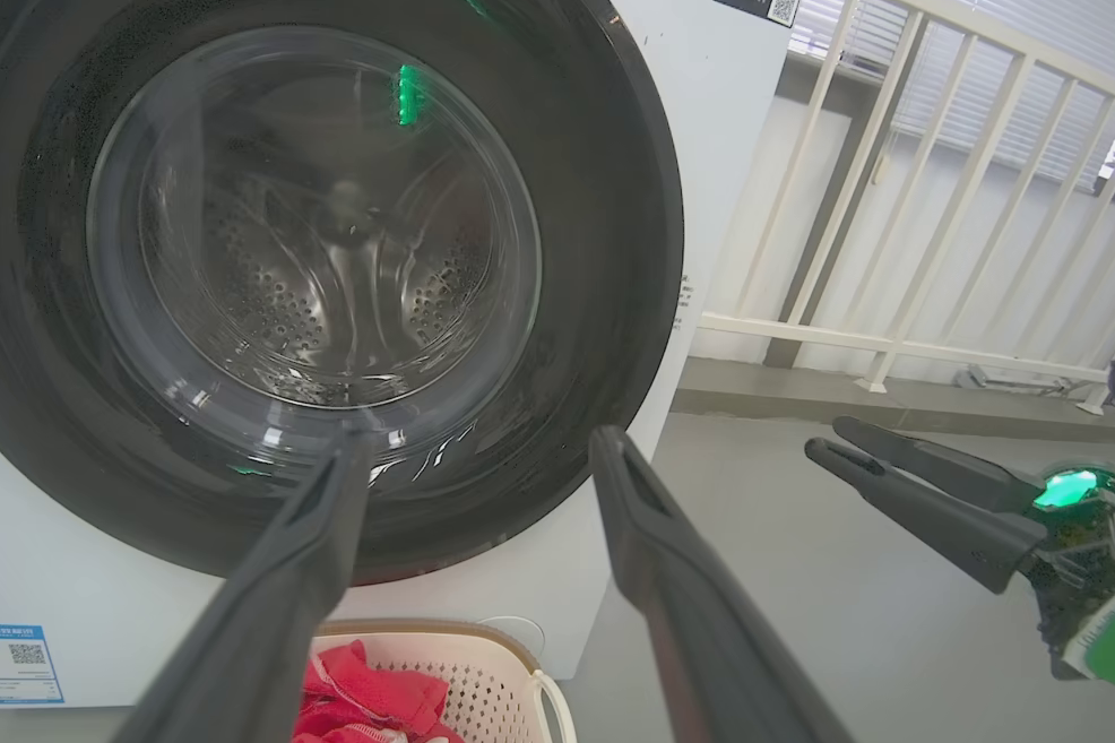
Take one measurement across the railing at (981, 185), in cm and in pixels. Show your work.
Physical span ≈ 87.2 cm
Endpoints: (919, 358), (1034, 40)
Span in the image = √((1034 - 919)² + (358 - 40)²) = 338 px
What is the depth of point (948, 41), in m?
1.319
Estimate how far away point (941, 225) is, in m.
1.525
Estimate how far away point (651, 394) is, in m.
0.469
